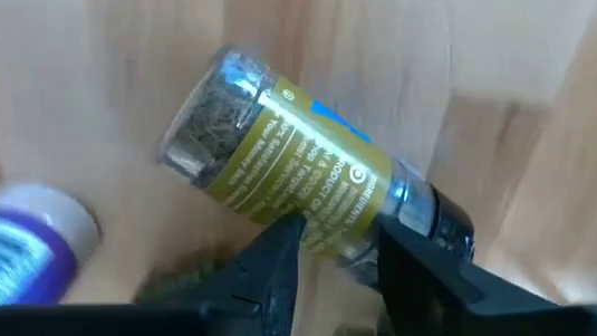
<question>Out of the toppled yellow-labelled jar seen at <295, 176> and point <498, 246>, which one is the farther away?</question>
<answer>point <498, 246></answer>
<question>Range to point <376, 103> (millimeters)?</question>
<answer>approximately 132 millimeters</answer>
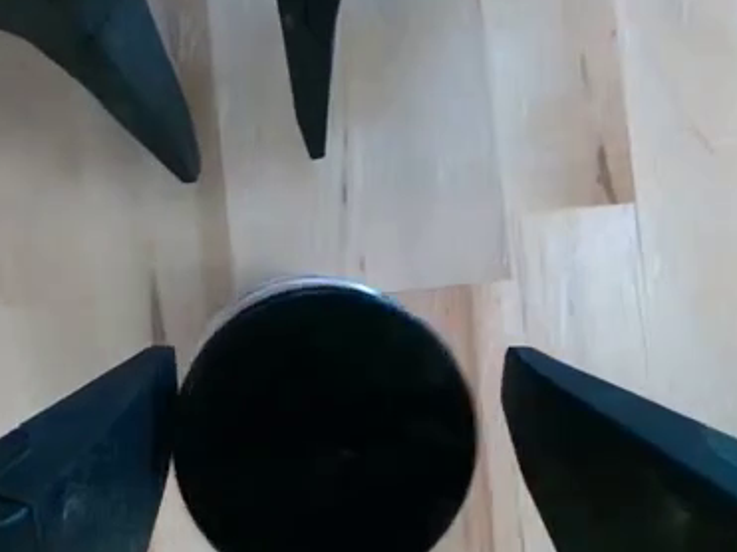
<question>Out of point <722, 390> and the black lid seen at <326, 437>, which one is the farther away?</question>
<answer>point <722, 390></answer>
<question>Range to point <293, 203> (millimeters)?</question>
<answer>approximately 201 millimeters</answer>
